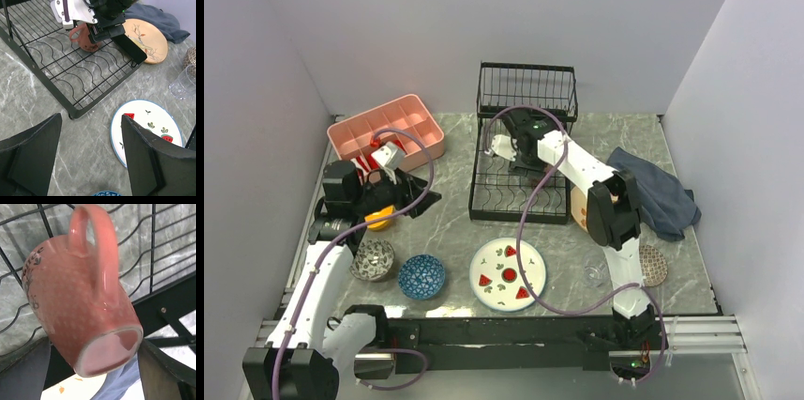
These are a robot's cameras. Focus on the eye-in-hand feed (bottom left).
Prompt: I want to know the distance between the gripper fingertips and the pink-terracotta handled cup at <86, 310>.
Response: 1.6 in, roughly.

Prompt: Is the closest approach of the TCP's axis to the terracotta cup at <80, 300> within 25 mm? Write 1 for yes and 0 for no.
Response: 0

